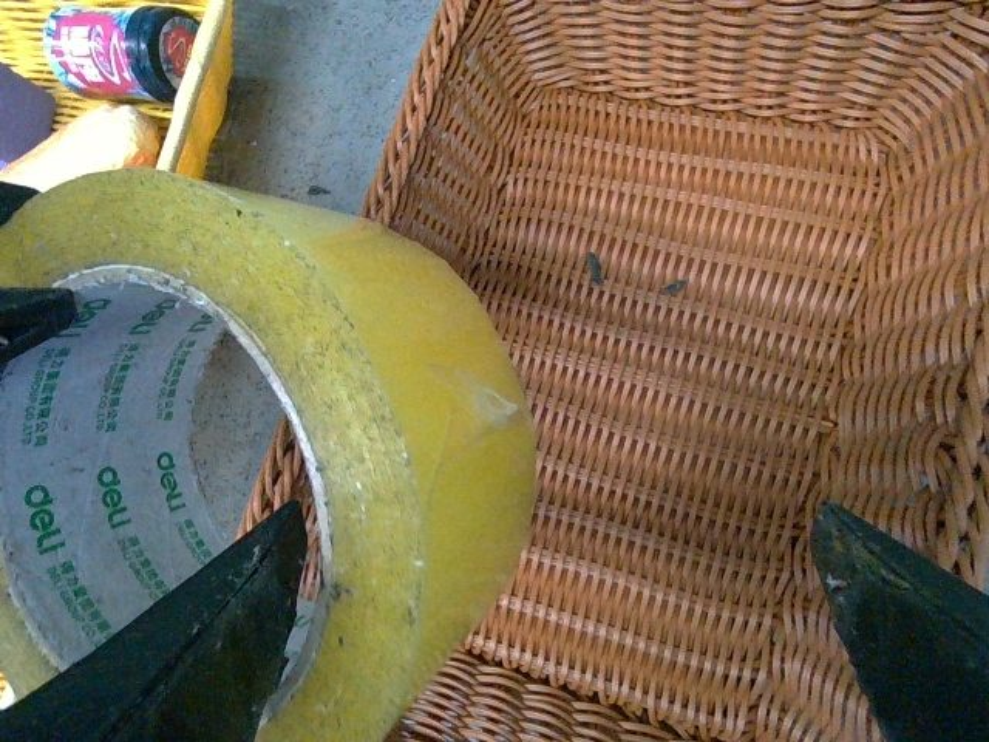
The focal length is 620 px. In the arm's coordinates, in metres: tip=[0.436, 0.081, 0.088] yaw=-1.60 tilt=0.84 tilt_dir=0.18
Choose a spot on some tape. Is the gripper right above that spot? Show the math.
Tape: at (388, 402)
Where the gripper would land: (598, 548)
Gap right in the picture ≈ -0.017 m
Gap up in the picture ≈ 0.012 m
Picture right, in the arm's axes = (cos(yaw), sin(yaw)) = (cos(-1.60), sin(-1.60)) = (-0.029, -1.000)
Picture up, in the arm's axes = (-sin(yaw), cos(yaw)) = (1.000, -0.029)
Move = gap right * picture right + gap up * picture up = -0.017 * (-0.029, -1.000) + 0.012 * (1.000, -0.029) = (0.012, 0.017) m
Target = tip + move = (0.436, 0.081) + (0.012, 0.017) = (0.448, 0.098) m
Distance to move = sqrt(0.012^2 + 0.017^2) = 0.021 m
Lined up (within 0.02 m)? 0.021 >= 0.02, so no
